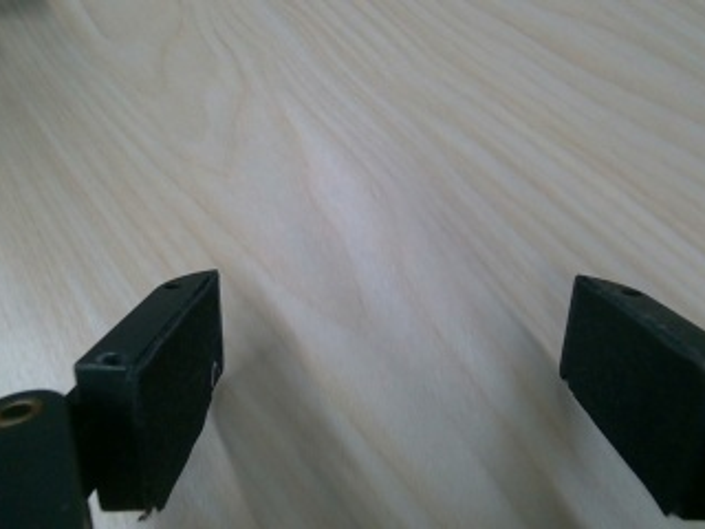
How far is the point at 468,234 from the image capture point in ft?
0.403

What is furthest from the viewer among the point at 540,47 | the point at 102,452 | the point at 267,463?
the point at 540,47

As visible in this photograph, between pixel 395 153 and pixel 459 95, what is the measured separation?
0.030 m

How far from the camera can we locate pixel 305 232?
12.2 centimetres

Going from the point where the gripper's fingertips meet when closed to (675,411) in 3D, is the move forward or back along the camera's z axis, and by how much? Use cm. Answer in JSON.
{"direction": "back", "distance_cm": 4.5}

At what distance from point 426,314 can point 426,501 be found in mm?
40

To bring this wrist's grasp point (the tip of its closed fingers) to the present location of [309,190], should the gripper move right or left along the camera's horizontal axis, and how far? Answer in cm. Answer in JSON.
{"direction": "left", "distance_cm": 1.9}

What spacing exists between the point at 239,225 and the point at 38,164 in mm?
62

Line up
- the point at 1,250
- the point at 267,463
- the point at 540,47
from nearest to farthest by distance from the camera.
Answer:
1. the point at 267,463
2. the point at 1,250
3. the point at 540,47

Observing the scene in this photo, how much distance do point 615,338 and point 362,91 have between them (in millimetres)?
100

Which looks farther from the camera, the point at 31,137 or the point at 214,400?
the point at 31,137

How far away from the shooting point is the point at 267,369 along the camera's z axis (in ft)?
0.351

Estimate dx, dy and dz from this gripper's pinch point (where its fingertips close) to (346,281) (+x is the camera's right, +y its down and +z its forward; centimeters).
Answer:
(-0.8, -0.5, 0.4)

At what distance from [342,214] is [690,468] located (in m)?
0.087

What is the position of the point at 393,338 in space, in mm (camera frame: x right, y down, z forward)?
(9, 17, 111)

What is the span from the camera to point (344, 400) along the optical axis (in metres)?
0.104

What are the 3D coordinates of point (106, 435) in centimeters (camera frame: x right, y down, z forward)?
(-3.1, 2.2, 6.0)

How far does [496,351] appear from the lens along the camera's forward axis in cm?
11.0

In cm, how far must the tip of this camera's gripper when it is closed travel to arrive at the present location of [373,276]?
0.8

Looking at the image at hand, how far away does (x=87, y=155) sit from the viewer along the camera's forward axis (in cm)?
13.2

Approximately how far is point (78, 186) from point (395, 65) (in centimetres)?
9.9

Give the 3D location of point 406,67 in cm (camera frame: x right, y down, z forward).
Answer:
(1.7, -6.1, 14.9)

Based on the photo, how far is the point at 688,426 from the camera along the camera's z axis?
0.065m

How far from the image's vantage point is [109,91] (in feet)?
0.469

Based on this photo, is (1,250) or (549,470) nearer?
(549,470)

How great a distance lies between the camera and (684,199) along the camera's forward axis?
12.9cm

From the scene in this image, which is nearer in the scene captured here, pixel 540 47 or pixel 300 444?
pixel 300 444
